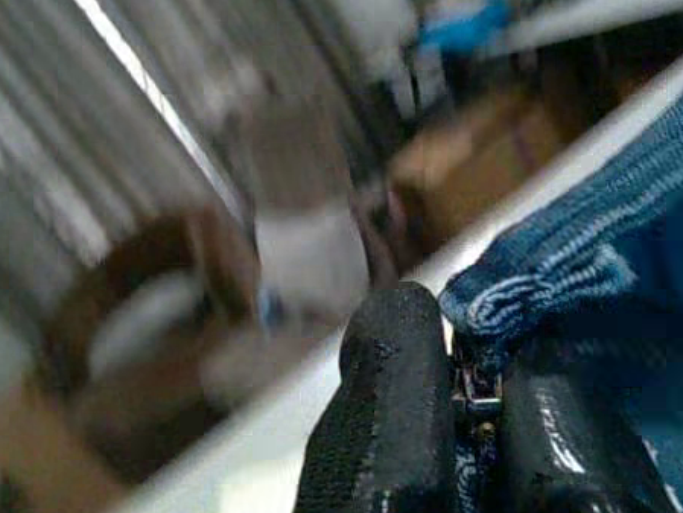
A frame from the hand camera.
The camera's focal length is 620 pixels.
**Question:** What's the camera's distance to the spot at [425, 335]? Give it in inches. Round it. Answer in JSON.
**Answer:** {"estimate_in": 3}

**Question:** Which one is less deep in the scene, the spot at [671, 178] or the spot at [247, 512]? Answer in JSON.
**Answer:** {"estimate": "spot at [671, 178]"}

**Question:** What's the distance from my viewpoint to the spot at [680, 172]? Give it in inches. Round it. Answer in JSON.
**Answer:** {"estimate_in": 3}

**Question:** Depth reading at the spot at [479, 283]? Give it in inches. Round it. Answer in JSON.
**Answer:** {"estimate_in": 3}

